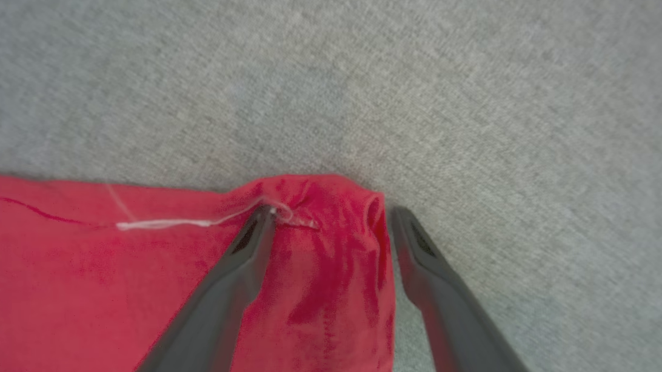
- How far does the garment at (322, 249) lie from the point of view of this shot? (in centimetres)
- 9.8 cm
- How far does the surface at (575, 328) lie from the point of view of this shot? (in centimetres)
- 10.8 cm
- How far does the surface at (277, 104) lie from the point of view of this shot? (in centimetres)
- 9.1 cm
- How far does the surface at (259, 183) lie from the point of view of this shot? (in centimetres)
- 9.4 cm
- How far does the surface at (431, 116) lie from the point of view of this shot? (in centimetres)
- 9.4 cm
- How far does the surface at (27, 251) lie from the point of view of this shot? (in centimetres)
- 9.3 cm
